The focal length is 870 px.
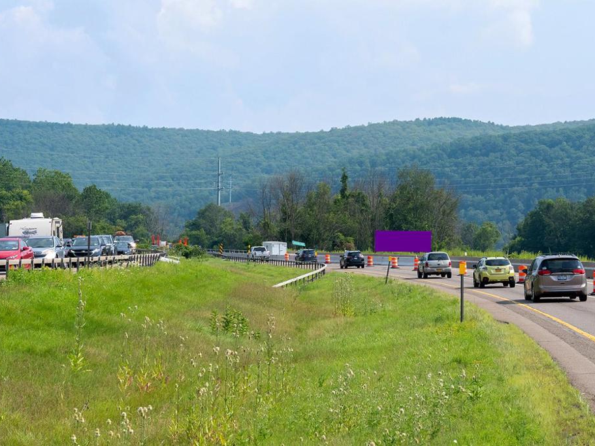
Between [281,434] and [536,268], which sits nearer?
[281,434]

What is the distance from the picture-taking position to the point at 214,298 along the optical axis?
33.0 metres

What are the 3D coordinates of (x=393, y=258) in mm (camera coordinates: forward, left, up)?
(75949, -8330, -3120)

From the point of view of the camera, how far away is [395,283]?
140ft

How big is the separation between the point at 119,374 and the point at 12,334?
3274 mm

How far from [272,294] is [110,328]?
687 inches

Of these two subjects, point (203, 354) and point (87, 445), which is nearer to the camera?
point (87, 445)

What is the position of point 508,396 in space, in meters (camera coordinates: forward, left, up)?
(11.14, -2.68, -2.21)

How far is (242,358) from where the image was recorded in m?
18.4

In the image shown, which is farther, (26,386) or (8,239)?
(8,239)

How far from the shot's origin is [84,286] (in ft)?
80.9

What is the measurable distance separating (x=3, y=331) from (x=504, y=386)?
1034cm

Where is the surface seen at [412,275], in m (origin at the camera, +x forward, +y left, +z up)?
(58.56, -7.69, -3.50)

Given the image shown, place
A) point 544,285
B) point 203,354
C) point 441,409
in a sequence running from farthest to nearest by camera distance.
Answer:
point 544,285
point 203,354
point 441,409

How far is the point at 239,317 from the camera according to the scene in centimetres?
2490

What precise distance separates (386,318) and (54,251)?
20911 mm

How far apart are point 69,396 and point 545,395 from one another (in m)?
7.40

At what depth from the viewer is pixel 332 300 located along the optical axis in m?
34.7

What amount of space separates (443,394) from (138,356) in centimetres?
851

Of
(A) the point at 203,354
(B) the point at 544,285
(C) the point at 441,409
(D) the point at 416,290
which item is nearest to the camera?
(C) the point at 441,409

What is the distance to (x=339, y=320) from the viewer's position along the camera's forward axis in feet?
88.4

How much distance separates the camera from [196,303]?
98.8 feet

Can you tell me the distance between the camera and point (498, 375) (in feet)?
42.4
